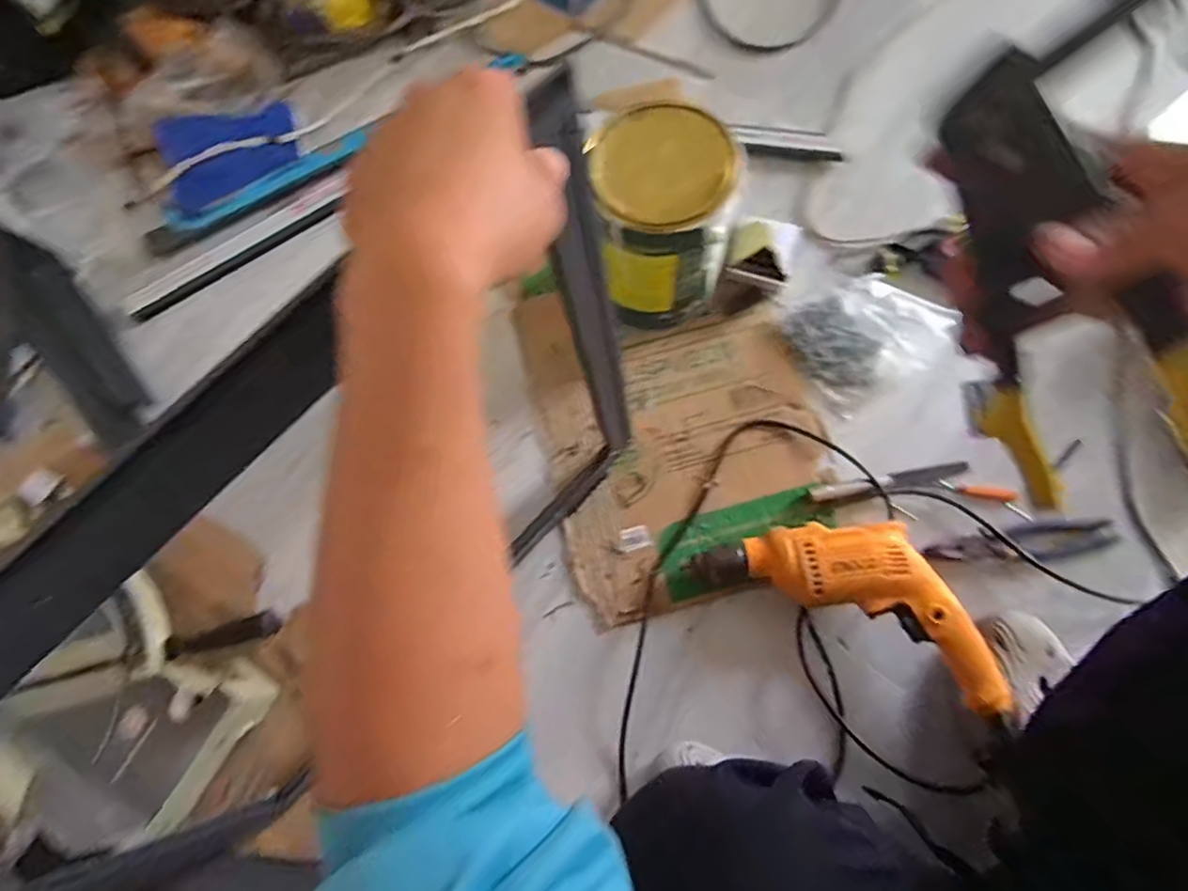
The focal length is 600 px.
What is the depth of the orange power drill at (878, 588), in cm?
63.7
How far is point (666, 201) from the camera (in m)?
0.616
